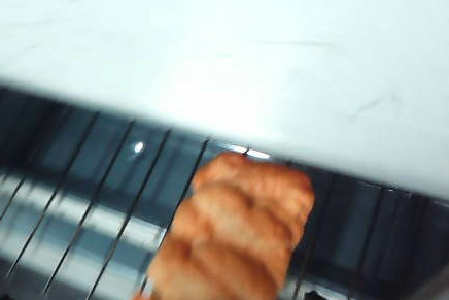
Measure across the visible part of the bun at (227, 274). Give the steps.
True size ≈ 5.1 cm
Endpoints: (158, 250), (278, 293)
Size in the image = sqrt((278 - 158)^2 + (293 - 250)^2) = 127 px
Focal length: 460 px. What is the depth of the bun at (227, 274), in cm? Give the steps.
Depth = focal length * true size / size in the image = 460 * 5.1 / 127 = 18.5 cm
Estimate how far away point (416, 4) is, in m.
0.113
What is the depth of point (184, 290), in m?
0.179
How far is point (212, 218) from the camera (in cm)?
18.9
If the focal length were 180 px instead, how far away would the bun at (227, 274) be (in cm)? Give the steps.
Depth = focal length * true size / size in the image = 180 * 5.1 / 127 = 7.2 cm
